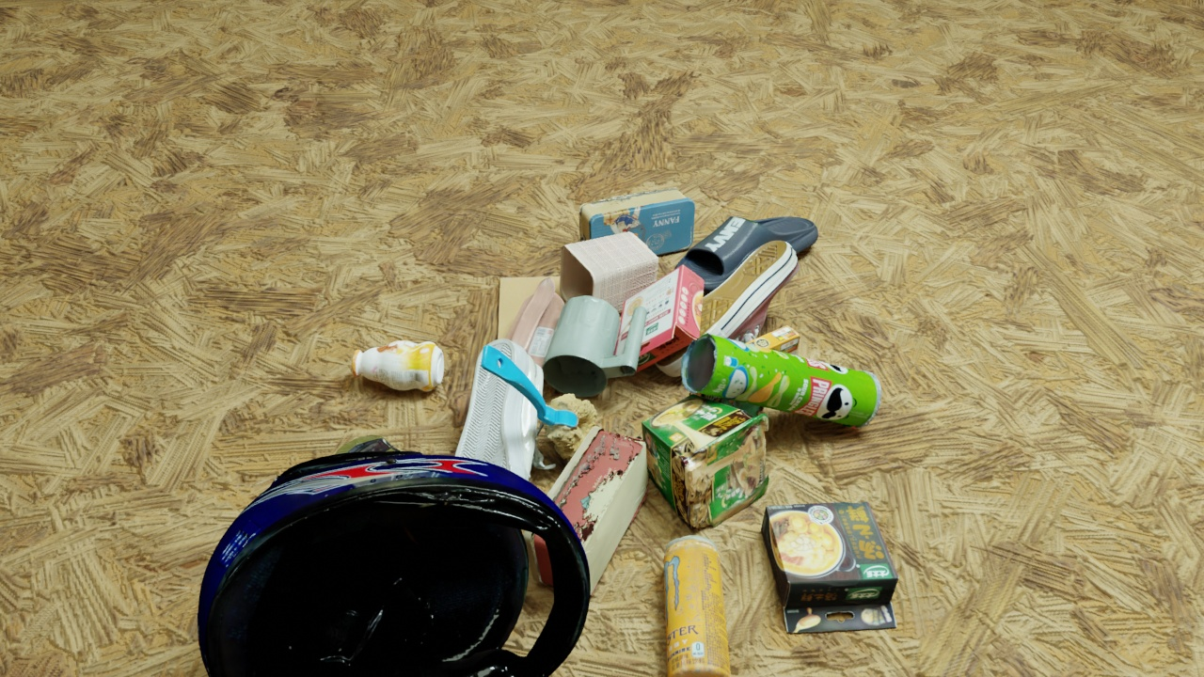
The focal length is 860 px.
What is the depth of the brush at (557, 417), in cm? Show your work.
Opposite edges: (481, 358), (595, 424)
Physical size parallel to the image plane ~ 14.2 cm
Size in pixels = sqrt((595 - 481)**2 + (424 - 358)**2) = 132 px
Distance from the camera = focal length * physical size / size in pixels = 860 * 14.2 / 132 = 92.5 cm
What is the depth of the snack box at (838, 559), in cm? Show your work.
Opposite edges: (771, 570), (896, 571)
Physical size parallel to the image plane ~ 12.8 cm
Size in pixels = sqrt((896 - 771)**2 + (571 - 570)**2) = 125 px
Distance from the camera = focal length * physical size / size in pixels = 860 * 12.8 / 125 = 88.1 cm
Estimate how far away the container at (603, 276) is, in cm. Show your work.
Opposite edges: (561, 270), (658, 270)
Physical size parallel to the image plane ~ 13.5 cm
Size in pixels = 658 - 561 = 97 px
Distance from the camera = focal length * physical size / size in pixels = 860 * 13.5 / 97 = 119.7 cm
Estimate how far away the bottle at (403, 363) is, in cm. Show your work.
Opposite edges: (352, 363), (444, 367)
Physical size parallel to the image plane ~ 11.6 cm
Size in pixels = sqrt((444 - 352)**2 + (367 - 363)**2) = 92 px
Distance from the camera = focal length * physical size / size in pixels = 860 * 11.6 / 92 = 108.4 cm
